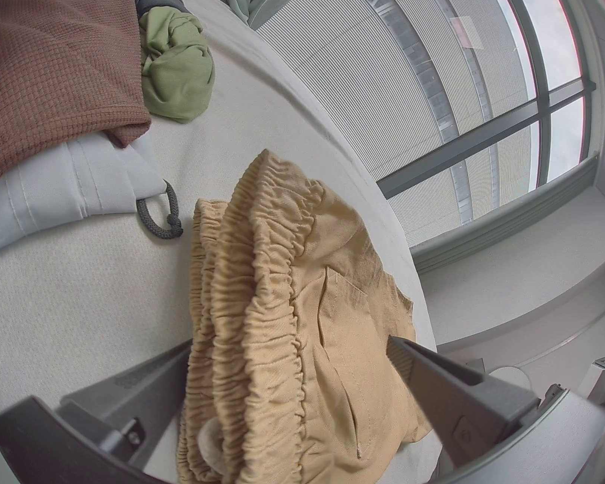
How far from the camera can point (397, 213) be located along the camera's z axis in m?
1.533

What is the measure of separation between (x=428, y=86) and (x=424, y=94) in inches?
2.21

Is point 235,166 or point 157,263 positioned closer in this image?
point 157,263

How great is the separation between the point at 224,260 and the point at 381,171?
1.488 metres

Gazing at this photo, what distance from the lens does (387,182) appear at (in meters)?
1.342

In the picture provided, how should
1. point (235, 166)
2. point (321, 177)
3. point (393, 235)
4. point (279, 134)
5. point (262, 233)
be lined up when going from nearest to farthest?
1. point (262, 233)
2. point (235, 166)
3. point (279, 134)
4. point (321, 177)
5. point (393, 235)

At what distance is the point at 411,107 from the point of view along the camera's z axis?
952 millimetres

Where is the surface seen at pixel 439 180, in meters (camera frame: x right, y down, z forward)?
(1.049, -0.475, 1.272)

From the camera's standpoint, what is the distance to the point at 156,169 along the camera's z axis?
9.1 cm

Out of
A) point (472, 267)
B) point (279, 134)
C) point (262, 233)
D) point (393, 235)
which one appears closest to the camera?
point (262, 233)

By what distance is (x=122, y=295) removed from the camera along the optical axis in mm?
60

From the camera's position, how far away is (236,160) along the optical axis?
15.4cm

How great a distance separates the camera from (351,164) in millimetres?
614

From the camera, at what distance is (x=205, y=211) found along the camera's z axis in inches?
3.36

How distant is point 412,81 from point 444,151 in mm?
537

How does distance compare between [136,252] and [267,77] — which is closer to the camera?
[136,252]

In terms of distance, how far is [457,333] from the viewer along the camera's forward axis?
1.385m

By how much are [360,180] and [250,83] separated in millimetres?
492

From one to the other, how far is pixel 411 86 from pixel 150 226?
1378 mm

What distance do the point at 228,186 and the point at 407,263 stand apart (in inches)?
33.49

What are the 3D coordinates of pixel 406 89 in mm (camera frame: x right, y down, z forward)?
(612, -883, 871)

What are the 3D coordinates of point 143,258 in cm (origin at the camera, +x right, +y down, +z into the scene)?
(-7.4, 0.8, 7.3)

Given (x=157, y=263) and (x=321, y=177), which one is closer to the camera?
(x=157, y=263)
